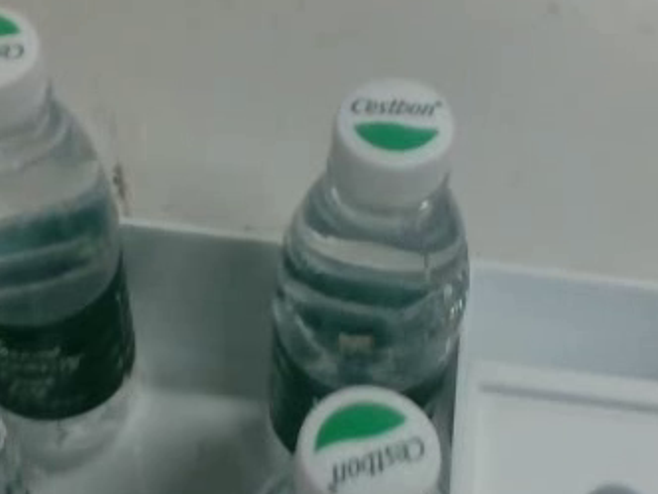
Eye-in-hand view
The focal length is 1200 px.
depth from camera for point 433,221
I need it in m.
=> 0.336 meters.
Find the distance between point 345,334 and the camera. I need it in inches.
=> 14.1 inches.
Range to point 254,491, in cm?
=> 45.3 centimeters.
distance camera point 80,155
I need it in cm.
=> 36.1 centimeters.
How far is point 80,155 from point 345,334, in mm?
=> 97 millimeters.
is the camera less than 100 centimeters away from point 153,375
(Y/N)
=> Y.
